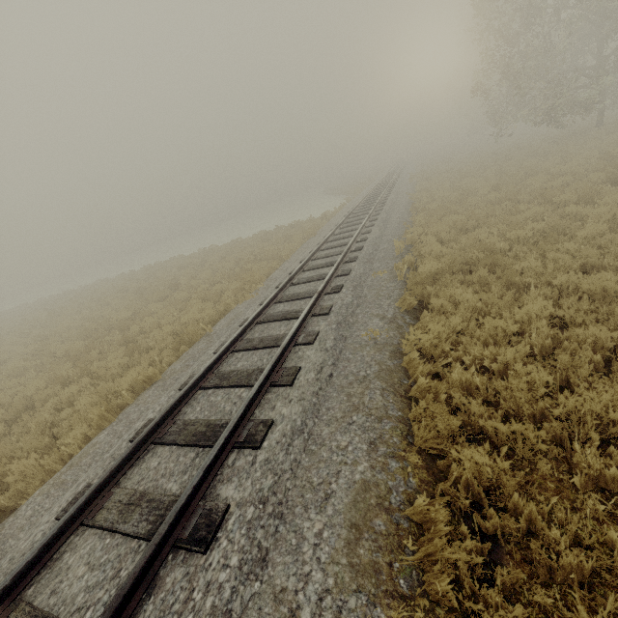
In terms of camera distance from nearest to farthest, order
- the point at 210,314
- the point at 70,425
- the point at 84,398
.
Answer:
the point at 70,425
the point at 84,398
the point at 210,314

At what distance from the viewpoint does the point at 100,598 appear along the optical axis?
2.96 metres

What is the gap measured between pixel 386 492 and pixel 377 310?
4.16 m

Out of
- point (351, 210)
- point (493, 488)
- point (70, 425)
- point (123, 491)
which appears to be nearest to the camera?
point (493, 488)

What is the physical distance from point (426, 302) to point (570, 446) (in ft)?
14.5

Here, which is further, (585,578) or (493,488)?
(493,488)

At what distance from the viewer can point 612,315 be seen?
15.9 feet

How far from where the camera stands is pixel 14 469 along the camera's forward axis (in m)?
5.45

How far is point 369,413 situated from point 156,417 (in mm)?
3413

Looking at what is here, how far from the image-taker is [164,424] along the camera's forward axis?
16.6 feet

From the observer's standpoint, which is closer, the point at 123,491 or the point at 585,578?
the point at 585,578

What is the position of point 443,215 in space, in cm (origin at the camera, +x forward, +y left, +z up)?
(1277, -557, 385)

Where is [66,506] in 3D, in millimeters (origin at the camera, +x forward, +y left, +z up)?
(4109, 3230, -2626)

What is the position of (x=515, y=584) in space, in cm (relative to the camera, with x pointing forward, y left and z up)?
(263, -176, -235)

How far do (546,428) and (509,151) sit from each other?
2866cm

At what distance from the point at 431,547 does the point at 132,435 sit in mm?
4766

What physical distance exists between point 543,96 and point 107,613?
1182 inches

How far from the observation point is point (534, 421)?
3.88 meters

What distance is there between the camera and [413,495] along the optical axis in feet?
11.0

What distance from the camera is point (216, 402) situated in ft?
17.5

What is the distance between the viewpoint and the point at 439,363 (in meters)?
5.11

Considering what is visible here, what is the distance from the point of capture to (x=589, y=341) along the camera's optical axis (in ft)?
14.5

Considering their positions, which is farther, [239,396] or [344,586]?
[239,396]
